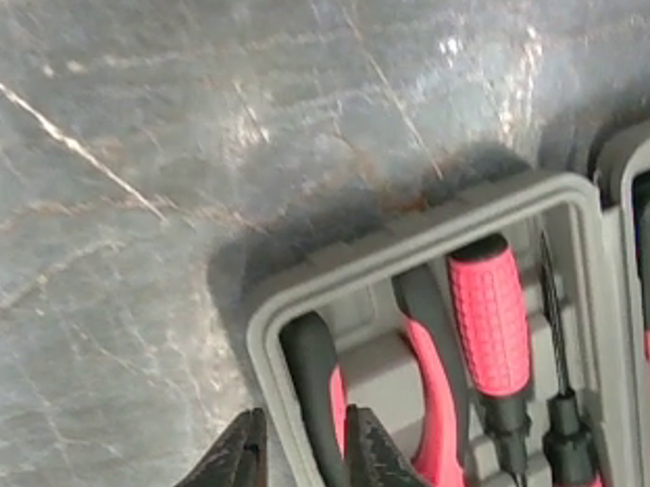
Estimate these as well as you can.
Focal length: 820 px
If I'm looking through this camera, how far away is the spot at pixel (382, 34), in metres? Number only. 0.246
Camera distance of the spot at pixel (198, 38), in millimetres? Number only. 228
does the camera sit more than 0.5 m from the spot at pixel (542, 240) Nope
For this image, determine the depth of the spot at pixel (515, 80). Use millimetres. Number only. 267
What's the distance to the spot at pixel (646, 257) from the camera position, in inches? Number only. 11.1
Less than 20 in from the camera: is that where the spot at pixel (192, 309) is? Yep
